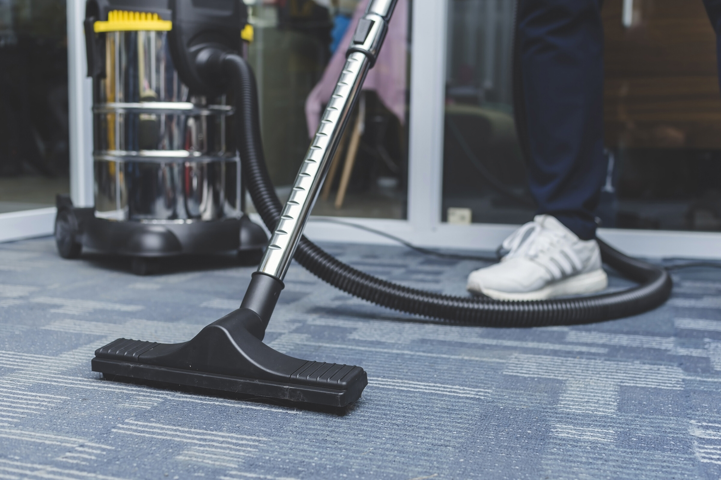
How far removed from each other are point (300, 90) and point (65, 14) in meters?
0.70

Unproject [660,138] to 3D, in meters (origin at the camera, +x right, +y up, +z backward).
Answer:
(0.80, 0.27, -1.84)

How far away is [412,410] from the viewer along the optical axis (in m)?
0.67

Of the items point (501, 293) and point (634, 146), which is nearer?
point (501, 293)

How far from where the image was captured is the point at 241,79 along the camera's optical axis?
1269 mm

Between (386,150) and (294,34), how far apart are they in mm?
454

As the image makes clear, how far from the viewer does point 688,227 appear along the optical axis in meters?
1.84

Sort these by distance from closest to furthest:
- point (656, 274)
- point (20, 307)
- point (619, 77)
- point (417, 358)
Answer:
point (417, 358) < point (20, 307) < point (656, 274) < point (619, 77)

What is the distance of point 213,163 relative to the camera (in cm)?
149

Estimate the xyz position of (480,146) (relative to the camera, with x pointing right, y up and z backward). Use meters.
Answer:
(0.34, 0.26, -1.95)

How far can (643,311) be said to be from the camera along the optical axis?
3.68 ft

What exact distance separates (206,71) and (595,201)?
0.80 meters

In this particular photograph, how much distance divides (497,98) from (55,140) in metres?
1.25

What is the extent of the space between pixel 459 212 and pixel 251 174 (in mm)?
931

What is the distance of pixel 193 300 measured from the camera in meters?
1.16

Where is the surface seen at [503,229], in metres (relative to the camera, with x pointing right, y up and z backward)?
(0.38, 0.03, -1.87)

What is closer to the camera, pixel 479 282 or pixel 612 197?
pixel 479 282

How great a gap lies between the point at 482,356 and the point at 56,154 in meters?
1.56

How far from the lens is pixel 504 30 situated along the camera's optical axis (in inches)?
74.8

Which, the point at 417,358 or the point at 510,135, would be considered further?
the point at 510,135

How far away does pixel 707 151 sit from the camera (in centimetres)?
181

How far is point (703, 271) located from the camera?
1559mm

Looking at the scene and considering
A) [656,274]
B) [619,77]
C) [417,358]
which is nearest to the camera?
[417,358]
